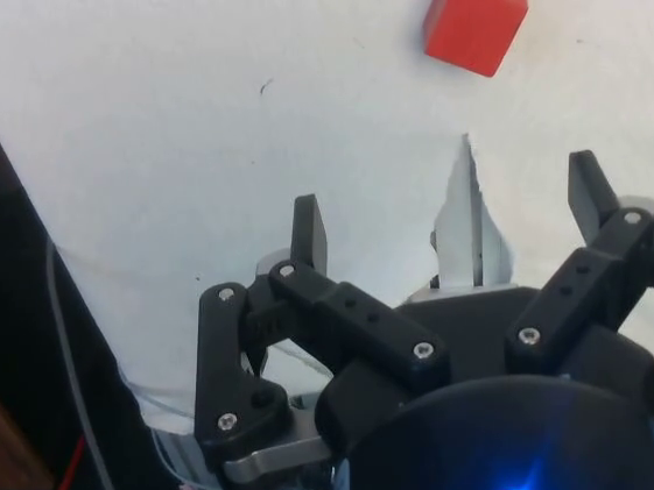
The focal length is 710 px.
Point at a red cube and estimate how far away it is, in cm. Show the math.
Location: (469, 34)
Edge pixels: (424, 38), (513, 38)
Apparent span = 513 - 424 = 89 px
Real span ~ 5.5 cm
Depth = focal length * real span / apparent span = 710 * 5.5 / 89 = 43.9 cm
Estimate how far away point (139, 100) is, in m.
0.545
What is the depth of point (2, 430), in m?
0.918
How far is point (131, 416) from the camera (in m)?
1.072
